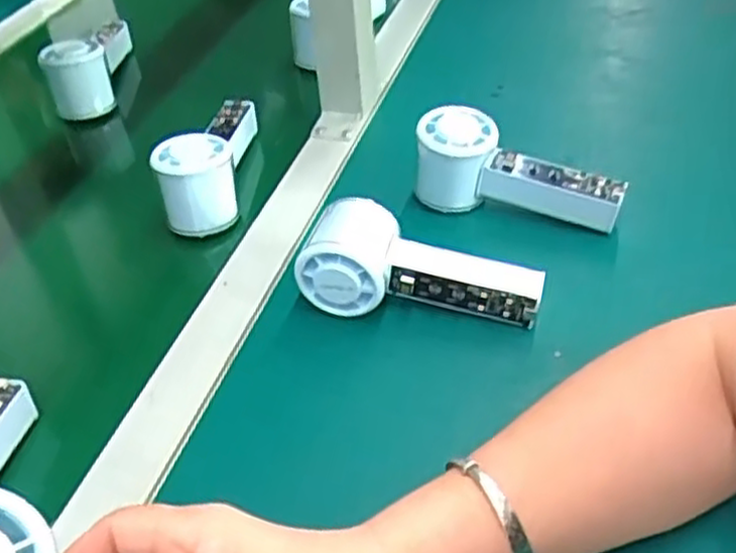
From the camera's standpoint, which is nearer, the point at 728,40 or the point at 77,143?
the point at 77,143

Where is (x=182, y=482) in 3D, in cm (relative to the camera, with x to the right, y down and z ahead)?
(-10.3, 11.4, 42.5)

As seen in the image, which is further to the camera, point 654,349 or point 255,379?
point 255,379

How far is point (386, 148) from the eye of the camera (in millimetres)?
732

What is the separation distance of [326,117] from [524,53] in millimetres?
298

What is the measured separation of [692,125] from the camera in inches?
44.27

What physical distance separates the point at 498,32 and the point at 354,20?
0.36 metres

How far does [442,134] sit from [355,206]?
0.303 ft

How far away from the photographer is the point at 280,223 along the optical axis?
573mm

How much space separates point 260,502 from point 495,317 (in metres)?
0.18

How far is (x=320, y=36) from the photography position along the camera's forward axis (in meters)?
0.66

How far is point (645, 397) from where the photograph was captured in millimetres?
355

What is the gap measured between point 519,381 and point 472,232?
15.2 centimetres

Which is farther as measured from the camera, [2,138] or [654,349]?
[2,138]

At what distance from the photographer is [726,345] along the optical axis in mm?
367

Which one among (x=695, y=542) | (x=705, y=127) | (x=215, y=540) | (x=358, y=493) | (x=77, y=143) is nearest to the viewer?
(x=215, y=540)

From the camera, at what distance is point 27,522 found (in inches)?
10.67

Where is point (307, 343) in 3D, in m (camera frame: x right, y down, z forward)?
(-0.038, 0.042, 0.477)

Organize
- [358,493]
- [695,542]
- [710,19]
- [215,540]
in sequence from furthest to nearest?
[710,19] → [358,493] → [695,542] → [215,540]

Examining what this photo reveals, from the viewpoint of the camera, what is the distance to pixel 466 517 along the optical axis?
320mm

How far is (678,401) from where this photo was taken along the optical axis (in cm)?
35.4

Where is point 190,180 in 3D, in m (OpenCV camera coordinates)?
(-0.124, -0.067, 0.533)

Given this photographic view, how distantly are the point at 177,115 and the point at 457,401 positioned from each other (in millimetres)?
1234
